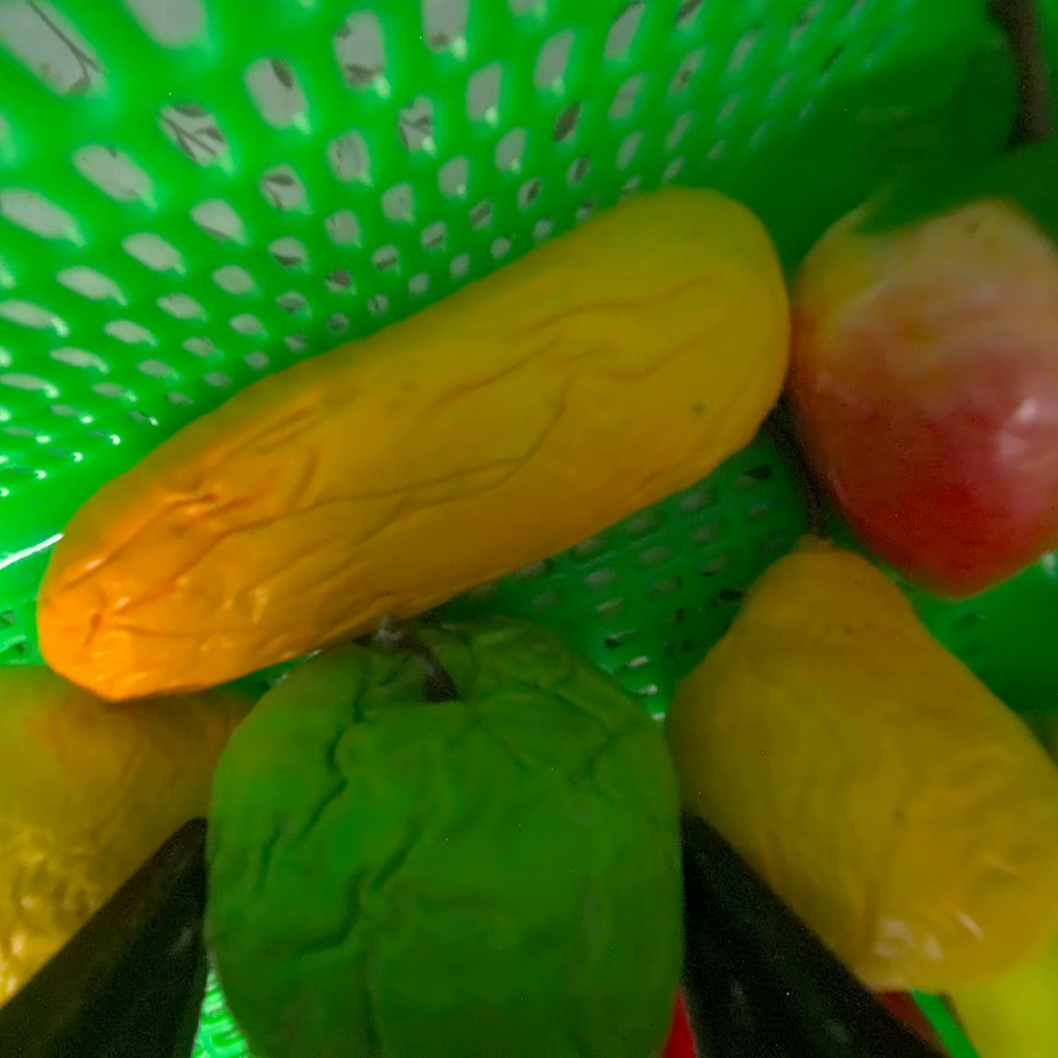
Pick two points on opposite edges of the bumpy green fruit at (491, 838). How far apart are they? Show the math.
Physical size ≈ 5.9 cm
Opposite edges: (210, 838), (678, 838)
Size in the image = 678 − 210 = 468 px
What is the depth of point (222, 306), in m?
0.080
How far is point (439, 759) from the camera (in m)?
0.074
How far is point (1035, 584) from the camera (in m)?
0.122
